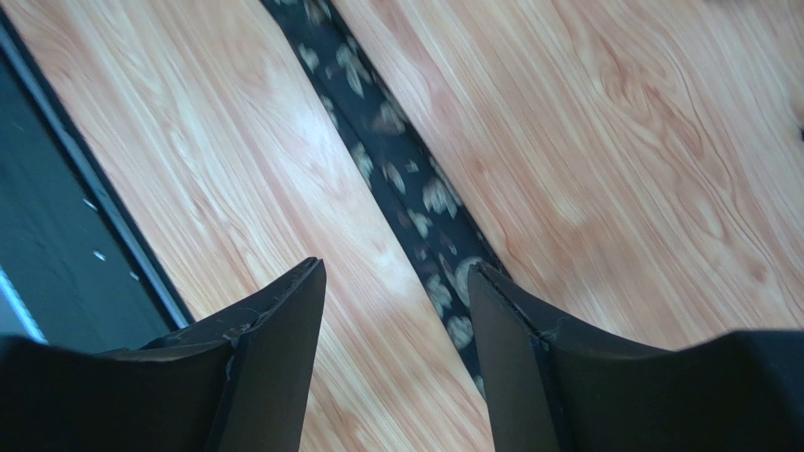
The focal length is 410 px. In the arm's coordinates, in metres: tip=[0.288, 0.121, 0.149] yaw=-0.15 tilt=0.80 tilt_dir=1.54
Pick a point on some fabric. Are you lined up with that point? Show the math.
Fabric: pixel (434, 226)
Going straight down, the gripper lands at: (424, 231)
Offset right in the image: about 0.007 m
Offset up in the image: about 0.003 m
Image right, in the arm's axes = (cos(yaw), sin(yaw)) = (cos(-0.15), sin(-0.15)) = (0.989, -0.149)
Image up, in the arm's axes = (-sin(yaw), cos(yaw)) = (0.149, 0.989)
Move = offset right * image right + offset up * image up = 0.007 * (0.989, -0.149) + 0.003 * (0.149, 0.989) = (0.007, 0.002) m
New position = tip + move = (0.288, 0.121) + (0.007, 0.002) = (0.295, 0.123) m
Distance to move = sqrt(0.007^2 + 0.002^2) = 0.007 m
Lined up (within 0.02 m)? 0.007 < 0.02, so yes
